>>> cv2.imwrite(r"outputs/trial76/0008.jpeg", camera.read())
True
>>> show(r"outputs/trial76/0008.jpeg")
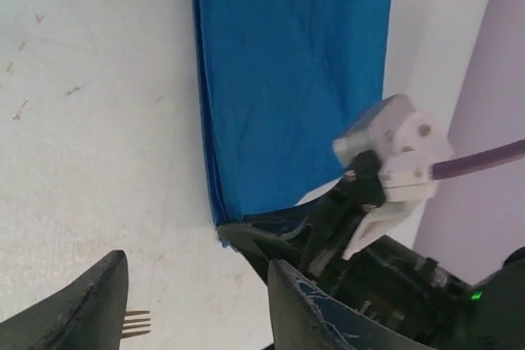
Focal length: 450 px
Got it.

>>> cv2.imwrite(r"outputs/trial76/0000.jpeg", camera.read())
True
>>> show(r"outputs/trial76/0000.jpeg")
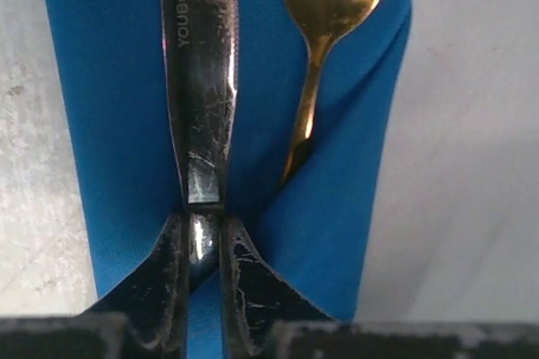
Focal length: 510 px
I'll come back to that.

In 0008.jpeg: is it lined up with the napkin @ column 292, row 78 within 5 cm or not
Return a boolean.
False
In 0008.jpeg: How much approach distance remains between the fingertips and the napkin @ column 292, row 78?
Approximately 24 cm.
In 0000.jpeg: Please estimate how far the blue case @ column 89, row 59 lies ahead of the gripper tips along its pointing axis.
Approximately 2 cm.
